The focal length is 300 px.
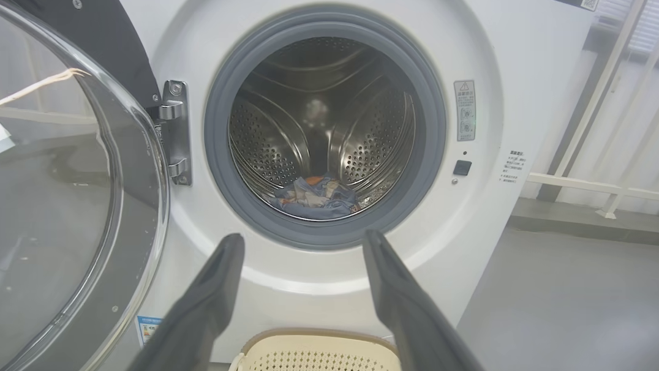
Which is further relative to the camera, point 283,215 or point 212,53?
point 283,215

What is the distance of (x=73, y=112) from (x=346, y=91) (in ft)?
1.95

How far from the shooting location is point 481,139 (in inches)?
17.30

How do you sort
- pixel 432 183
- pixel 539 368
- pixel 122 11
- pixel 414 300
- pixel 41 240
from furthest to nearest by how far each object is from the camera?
pixel 539 368 > pixel 432 183 > pixel 122 11 > pixel 41 240 > pixel 414 300

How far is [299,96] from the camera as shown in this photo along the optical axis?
2.439 ft

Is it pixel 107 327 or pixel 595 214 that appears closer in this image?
pixel 107 327

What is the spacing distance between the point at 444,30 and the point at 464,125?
4.97 inches

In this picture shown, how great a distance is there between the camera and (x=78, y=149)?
232 millimetres

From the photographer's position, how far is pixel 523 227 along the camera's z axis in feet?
4.78

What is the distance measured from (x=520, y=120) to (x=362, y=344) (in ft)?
1.45

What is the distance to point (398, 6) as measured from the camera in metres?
0.37

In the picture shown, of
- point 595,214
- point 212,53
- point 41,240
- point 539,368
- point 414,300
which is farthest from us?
point 595,214

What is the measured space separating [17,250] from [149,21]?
271 mm

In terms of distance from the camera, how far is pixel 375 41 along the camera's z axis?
379mm

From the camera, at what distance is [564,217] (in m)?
1.50

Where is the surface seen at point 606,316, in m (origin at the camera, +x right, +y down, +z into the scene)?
(0.883, 0.414, 0.921)

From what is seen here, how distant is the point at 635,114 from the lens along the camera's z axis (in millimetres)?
1434

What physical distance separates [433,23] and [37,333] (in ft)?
1.72

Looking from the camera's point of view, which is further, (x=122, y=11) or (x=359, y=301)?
(x=359, y=301)

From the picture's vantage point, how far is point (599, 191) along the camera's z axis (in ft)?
5.07

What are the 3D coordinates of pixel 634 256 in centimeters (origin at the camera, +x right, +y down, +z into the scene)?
(138.7, 31.9, 133.4)

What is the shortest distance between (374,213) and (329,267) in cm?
11.9

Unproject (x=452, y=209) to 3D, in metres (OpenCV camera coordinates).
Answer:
(0.195, 0.038, 0.478)
